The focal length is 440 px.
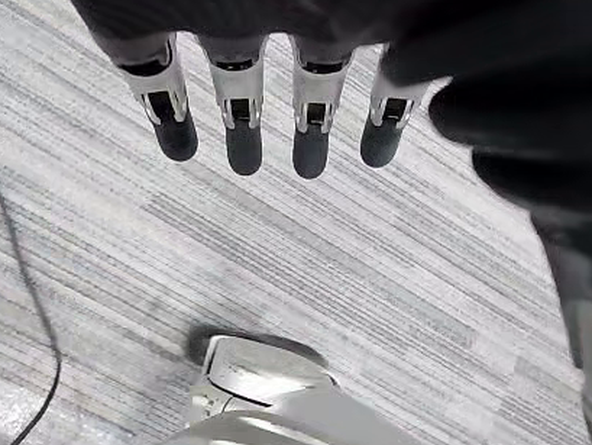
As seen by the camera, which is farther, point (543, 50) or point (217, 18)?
point (217, 18)

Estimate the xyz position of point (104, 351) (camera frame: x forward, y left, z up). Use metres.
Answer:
(0.546, 0.244, -0.164)

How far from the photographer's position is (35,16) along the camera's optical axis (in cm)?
60.8

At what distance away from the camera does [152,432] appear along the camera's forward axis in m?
0.542

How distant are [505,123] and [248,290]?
0.552m

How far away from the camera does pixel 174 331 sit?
56.9 cm

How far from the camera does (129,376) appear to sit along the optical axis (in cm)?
54.8

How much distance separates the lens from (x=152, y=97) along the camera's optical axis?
13.8 centimetres

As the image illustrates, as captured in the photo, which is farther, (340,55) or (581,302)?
(340,55)

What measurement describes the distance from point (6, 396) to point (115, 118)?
1.229ft

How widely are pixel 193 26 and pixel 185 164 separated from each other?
54.4 centimetres

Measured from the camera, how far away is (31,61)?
23.42 inches

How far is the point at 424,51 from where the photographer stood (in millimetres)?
70

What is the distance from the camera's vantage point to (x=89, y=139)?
0.591 metres

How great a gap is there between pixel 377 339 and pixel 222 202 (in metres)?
0.300

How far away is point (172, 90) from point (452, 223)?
63.1 cm

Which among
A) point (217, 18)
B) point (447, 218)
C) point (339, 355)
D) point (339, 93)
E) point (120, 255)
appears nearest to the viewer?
point (217, 18)

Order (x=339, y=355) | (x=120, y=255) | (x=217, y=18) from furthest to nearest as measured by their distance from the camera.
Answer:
1. (x=339, y=355)
2. (x=120, y=255)
3. (x=217, y=18)

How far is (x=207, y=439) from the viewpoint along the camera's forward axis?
0.533 ft

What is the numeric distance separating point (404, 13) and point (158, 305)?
1.833ft

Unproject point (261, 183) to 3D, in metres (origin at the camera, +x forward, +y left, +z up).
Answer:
(0.634, 0.049, 0.054)

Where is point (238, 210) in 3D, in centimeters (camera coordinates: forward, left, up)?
(61.9, 8.1, 1.5)

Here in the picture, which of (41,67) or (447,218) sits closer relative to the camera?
(41,67)
